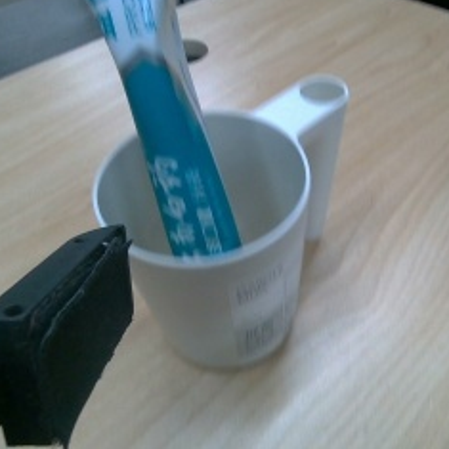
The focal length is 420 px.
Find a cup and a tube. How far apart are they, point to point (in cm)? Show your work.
Cup: pixel (214, 264), depth ≈ 14.5 cm
Tube: pixel (169, 134), depth ≈ 14.4 cm
Offset in the image plane ≈ 4.8 cm
Depth offset = 14.5 − 14.4 = 0.1 cm
Distance = √(offset in the image plane² + depth offset²) = √(4.8² + 0.1²) = 4.8 cm
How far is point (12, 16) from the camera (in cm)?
175.3
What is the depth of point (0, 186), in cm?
28.3
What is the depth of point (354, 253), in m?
0.24
